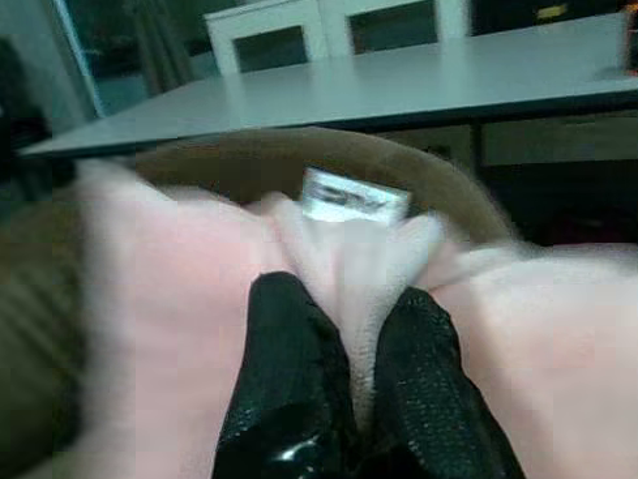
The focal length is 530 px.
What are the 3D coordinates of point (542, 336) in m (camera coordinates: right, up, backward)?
(0.043, -0.019, -0.103)

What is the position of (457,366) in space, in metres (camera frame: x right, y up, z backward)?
(0.018, -0.016, -0.068)

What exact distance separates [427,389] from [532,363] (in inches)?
1.85

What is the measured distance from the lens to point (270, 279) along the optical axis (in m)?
0.087

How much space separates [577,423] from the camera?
96mm

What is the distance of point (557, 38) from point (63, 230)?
906mm

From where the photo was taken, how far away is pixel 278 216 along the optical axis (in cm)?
11.9

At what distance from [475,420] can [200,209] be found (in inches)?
3.43

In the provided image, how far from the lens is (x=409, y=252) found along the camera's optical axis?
0.094 metres

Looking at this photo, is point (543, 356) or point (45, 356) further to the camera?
point (45, 356)

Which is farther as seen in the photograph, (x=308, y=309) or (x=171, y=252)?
(x=171, y=252)

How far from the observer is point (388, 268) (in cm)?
8.6

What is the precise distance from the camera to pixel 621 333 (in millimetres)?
103

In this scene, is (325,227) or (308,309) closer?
(308,309)

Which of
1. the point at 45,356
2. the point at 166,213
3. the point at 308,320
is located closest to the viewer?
the point at 308,320

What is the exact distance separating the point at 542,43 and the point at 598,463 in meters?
1.007

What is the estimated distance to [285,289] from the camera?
0.081 meters

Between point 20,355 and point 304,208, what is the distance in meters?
0.762

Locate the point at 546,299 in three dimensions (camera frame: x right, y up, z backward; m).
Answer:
(0.045, -0.012, -0.107)

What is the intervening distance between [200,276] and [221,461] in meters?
0.063

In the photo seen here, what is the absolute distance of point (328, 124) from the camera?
2.704 ft

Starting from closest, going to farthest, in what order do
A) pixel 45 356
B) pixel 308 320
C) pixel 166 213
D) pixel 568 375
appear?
pixel 308 320
pixel 568 375
pixel 166 213
pixel 45 356

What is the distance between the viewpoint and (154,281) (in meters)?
0.123
